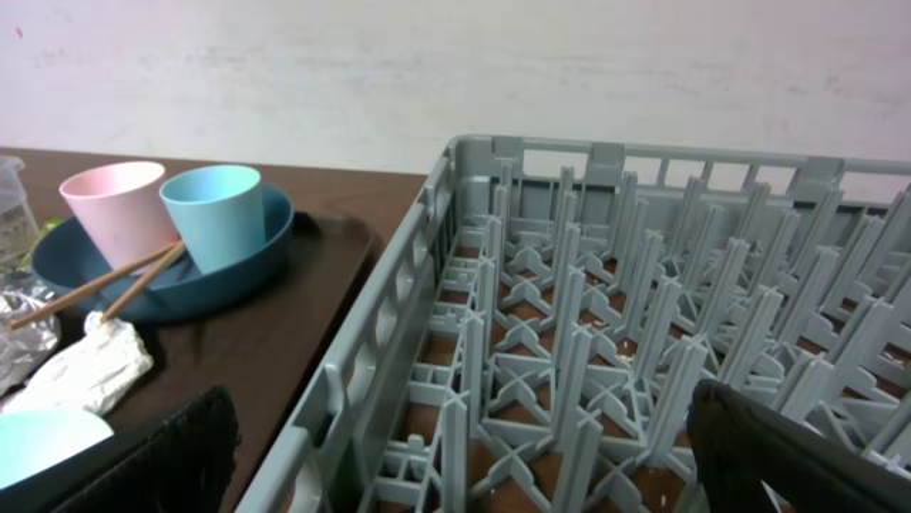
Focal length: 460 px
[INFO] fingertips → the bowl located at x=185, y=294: 0.312m
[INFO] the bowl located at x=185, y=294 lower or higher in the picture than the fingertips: higher
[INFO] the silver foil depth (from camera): 0.318m
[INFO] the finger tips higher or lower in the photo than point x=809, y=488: higher
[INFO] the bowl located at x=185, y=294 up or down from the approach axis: down
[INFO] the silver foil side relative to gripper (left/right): left
